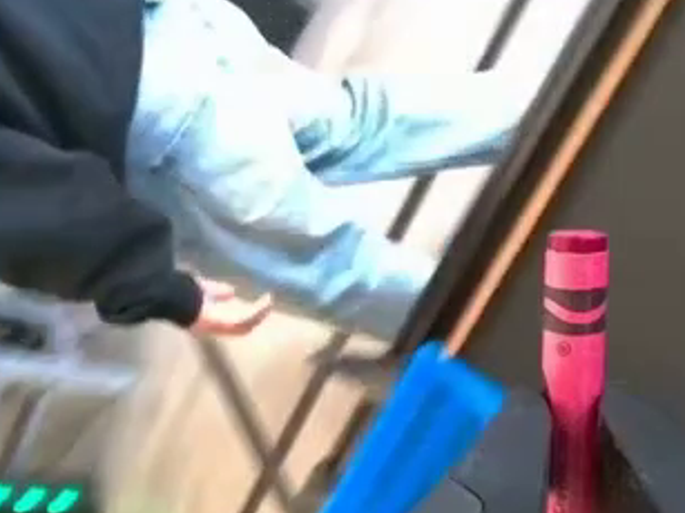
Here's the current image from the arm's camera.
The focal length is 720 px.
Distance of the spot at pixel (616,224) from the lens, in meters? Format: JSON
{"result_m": 0.314}
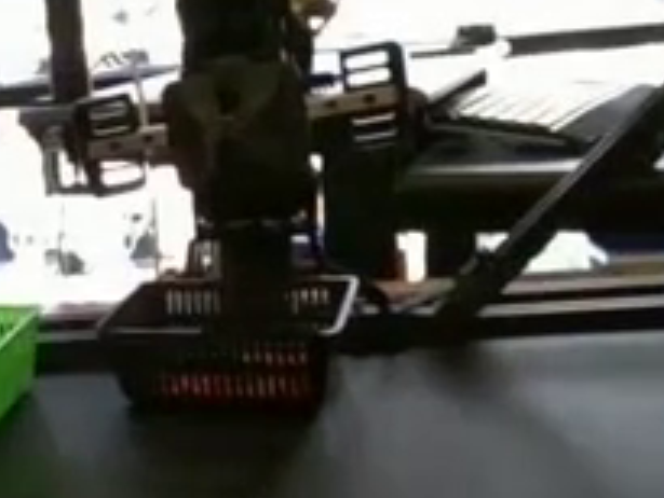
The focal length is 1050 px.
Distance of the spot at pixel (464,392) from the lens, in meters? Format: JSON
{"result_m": 0.676}
